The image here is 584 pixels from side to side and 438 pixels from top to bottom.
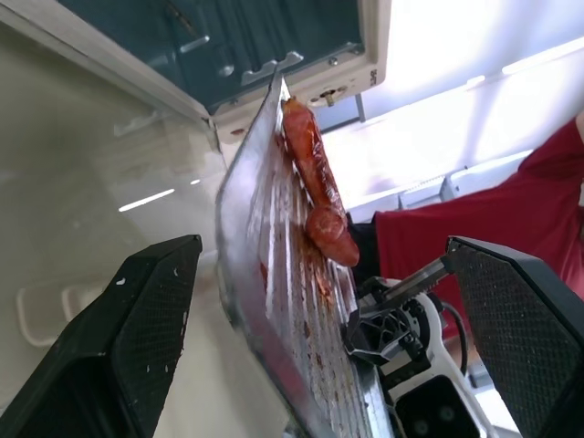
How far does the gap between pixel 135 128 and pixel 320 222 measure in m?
0.167

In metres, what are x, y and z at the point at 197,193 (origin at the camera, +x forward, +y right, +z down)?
(0.330, -0.088, -0.024)

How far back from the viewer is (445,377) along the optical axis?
20.8cm

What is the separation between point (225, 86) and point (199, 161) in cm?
7.9

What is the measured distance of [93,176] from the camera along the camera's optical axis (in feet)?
0.669

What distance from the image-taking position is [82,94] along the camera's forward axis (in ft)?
0.700

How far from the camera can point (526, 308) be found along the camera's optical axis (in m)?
0.069

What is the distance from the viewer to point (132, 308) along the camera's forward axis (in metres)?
0.064

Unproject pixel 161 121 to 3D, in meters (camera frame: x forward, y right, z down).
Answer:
(0.306, -0.112, -0.083)

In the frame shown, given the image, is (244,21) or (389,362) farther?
(244,21)

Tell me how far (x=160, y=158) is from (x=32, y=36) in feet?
0.404

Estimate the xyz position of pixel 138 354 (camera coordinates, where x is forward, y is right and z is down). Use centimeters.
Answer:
(6.5, -2.8, 2.4)

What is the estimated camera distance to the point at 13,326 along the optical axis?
0.136 metres

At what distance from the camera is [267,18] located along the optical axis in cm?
30.9

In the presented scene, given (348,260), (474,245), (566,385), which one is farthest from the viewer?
(348,260)

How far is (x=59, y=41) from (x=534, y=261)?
0.219 metres

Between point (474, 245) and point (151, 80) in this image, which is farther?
point (151, 80)

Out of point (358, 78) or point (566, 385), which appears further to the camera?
point (358, 78)

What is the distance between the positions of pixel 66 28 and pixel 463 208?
35.45 inches

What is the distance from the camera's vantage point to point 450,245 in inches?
4.20

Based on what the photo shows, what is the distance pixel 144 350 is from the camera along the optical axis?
0.067m

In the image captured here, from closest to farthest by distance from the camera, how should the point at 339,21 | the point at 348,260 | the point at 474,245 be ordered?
the point at 474,245, the point at 348,260, the point at 339,21

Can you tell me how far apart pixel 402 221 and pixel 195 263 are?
2.809 ft
